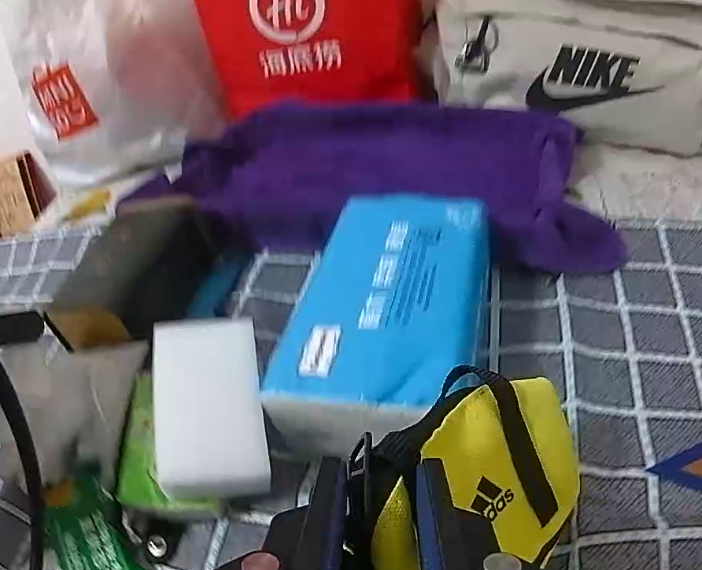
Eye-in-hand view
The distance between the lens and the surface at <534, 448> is 14.9 centimeters.
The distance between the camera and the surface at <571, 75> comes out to 40.2 centimeters.
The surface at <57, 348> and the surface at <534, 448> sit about 36.0 centimeters from each other.
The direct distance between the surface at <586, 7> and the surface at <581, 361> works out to 36.7 centimeters.
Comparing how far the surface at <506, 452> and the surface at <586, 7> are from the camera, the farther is the surface at <586, 7>.
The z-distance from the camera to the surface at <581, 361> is 24.4 centimeters.
